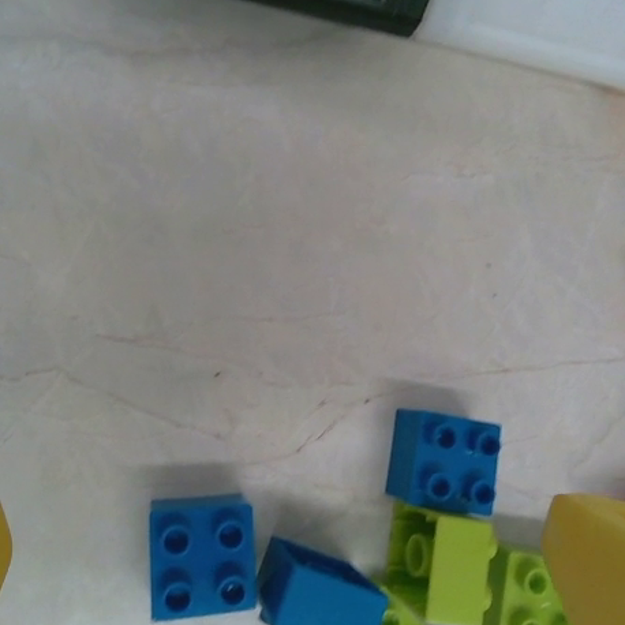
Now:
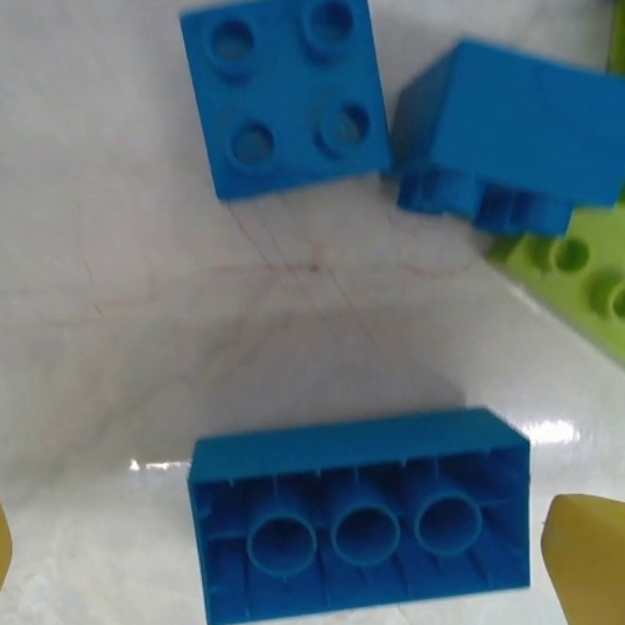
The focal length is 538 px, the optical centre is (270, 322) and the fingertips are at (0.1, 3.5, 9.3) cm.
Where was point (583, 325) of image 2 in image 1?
out of view
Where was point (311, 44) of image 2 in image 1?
[219, 548]
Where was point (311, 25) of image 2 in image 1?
[220, 538]
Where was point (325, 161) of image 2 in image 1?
[218, 607]
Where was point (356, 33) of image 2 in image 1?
[243, 544]
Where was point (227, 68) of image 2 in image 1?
[170, 557]
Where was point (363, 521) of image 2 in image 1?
out of view
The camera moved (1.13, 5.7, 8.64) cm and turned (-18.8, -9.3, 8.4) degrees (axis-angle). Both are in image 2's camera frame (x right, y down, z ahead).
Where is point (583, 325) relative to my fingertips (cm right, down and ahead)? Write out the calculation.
Same point in image 1: out of view, so can't triangulate
Depth by eye ~ 11.1 cm
Right of the camera = (x - centre x) * depth / focal length = (583 - 270) * 11.1 / 538 = 6.5 cm
Down from the camera = (y - centre y) * depth / focal length = (325 - 322) * 11.1 / 538 = 0.1 cm
From the fingertips = (right, down, depth) - fingertips = (6.5, 0.1, 11.1) - (0.1, 3.5, 9.3) = (6.4, -3.4, 1.8) cm
Would closing now pinch that exact spot? no
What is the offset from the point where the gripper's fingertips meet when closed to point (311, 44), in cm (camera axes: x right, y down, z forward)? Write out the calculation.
Same point in image 1: (219, 548)
Lens distortion: small
With the camera's turn undone = (219, 548) rotated by (18.8, 9.3, -8.4) degrees = (326, 358)
Parallax in y = 358 - 44 = 314 px
Pixels from centre = 358 - 322 = 36 px
Depth = (focal length * move down - pixels from centre * move ahead) / parallax = (538 * 5.7 - 36 * 8.64) / 314 = (3066.6 - 311.04) / 314 = 2755.56 / 314 = 8.8 cm
Right of the camera = (x - centre x) * depth / focal length = (311 - 270) * 8.8 / 538 = 0.7 cm
Down from the camera = (y - centre y) * depth / focal length = (44 - 322) * 8.8 / 538 = -4.5 cm
From the fingertips = (right, down, depth) - fingertips = (0.7, -4.5, 8.8) - (0.1, 3.5, 9.3) = (0.6, -8.0, -0.5) cm
Would closing now pinch that exact spot? no
